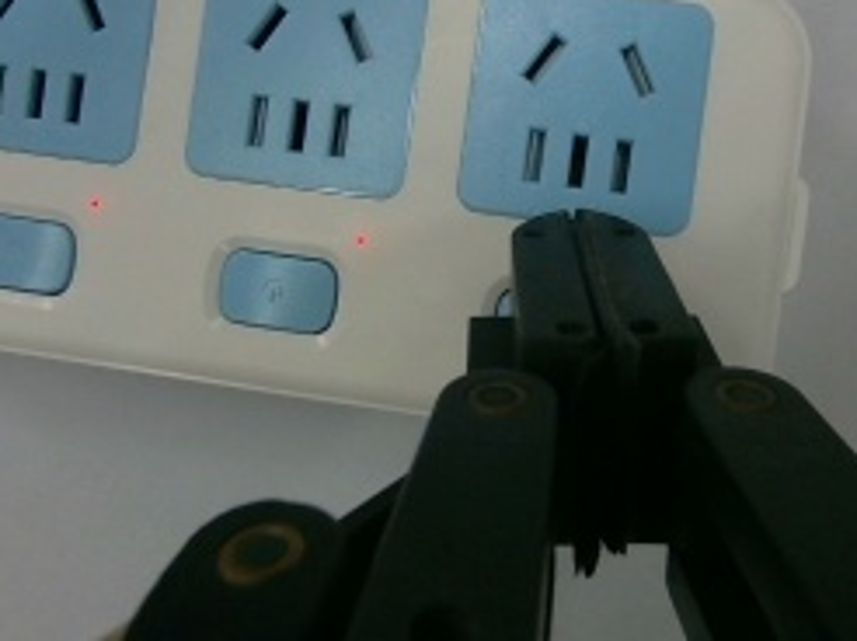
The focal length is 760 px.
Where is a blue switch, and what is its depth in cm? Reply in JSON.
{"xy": [15, 249], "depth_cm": 11.7}
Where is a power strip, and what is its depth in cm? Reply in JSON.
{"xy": [172, 144], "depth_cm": 11.6}
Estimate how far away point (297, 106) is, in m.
0.114
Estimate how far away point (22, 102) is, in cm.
11.7
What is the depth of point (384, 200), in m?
0.113
